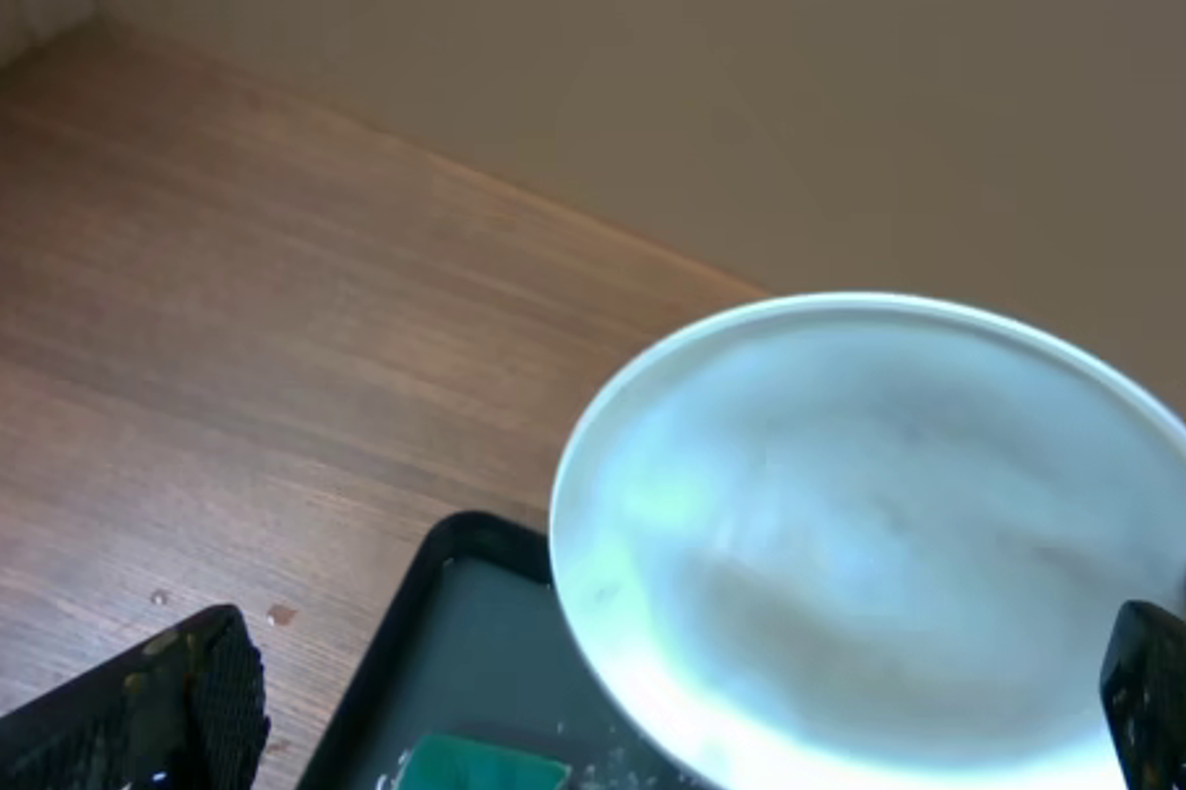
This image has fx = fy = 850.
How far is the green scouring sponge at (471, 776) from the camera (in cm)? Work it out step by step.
Real size: about 6.9 cm
Endpoints: (400, 776), (566, 776)
Size in the image = 566 - 400 = 166 px
Distance = focal length * real size / size in the image = 850 * 6.9 / 166 = 35.3 cm
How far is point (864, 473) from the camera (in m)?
0.230
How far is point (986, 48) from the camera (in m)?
0.467
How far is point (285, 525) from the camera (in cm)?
43.1
